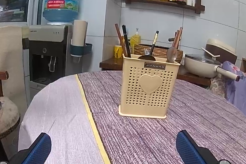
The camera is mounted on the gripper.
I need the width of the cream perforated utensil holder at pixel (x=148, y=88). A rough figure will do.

13 cm

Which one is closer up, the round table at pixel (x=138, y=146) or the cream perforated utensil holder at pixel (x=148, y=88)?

the round table

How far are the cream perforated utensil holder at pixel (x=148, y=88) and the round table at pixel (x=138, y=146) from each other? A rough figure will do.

14 cm

